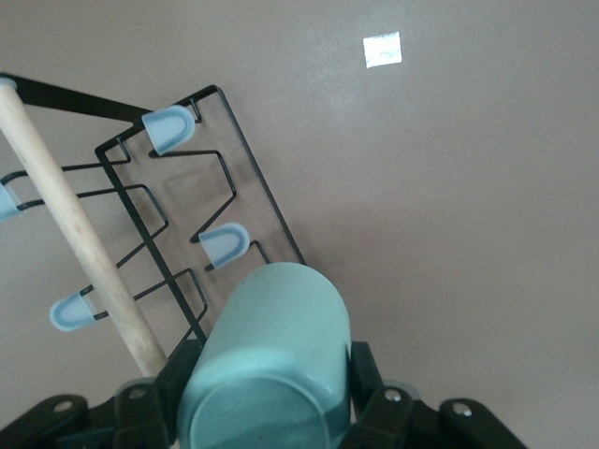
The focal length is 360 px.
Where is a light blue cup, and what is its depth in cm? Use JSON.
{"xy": [267, 387], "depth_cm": 11.2}
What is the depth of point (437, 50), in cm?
30.3
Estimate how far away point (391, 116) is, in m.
0.32
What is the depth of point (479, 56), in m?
0.30
